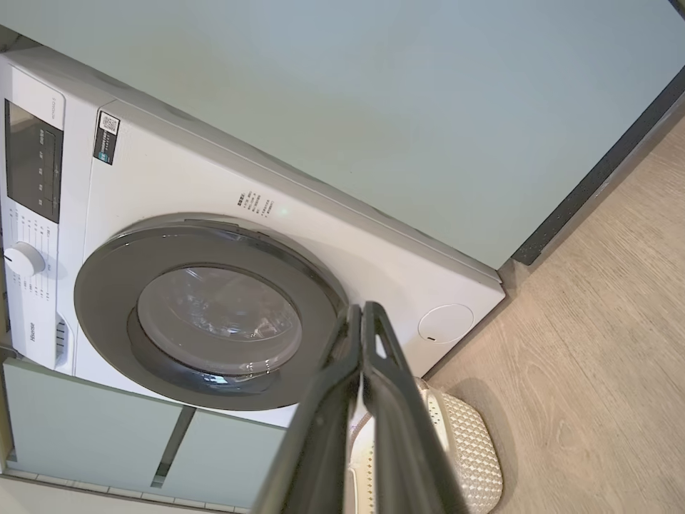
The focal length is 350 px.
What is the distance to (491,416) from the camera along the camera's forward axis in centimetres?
60.3

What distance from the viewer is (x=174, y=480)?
1.058m

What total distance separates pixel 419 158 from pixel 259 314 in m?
0.412

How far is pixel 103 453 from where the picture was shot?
938 millimetres

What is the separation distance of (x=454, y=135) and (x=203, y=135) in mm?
342

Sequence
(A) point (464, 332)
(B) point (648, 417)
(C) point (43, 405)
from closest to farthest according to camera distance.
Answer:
(B) point (648, 417)
(A) point (464, 332)
(C) point (43, 405)

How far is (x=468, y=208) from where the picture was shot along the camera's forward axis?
1.772 feet

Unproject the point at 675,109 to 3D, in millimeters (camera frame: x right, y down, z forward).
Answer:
(512, -227, 489)

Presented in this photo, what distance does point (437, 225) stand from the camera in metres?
0.556

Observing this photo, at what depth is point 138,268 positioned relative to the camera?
1.856 feet

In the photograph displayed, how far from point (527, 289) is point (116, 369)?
0.808 m

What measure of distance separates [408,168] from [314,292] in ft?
0.804

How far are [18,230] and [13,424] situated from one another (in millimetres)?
613

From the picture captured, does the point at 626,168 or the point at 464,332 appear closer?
the point at 626,168

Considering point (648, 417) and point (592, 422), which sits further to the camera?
point (592, 422)

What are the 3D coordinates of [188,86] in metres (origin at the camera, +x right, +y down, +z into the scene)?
(-0.189, -0.209, 0.430)

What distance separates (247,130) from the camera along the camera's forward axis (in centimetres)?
46.2

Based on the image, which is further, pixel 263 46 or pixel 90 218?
pixel 90 218

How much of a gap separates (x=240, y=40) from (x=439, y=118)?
0.263 meters

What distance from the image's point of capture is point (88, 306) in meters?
0.599

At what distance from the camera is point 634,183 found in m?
0.526

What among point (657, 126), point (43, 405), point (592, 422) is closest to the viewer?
point (592, 422)

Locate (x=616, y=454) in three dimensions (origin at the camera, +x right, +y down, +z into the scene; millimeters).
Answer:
(343, 248, 408)
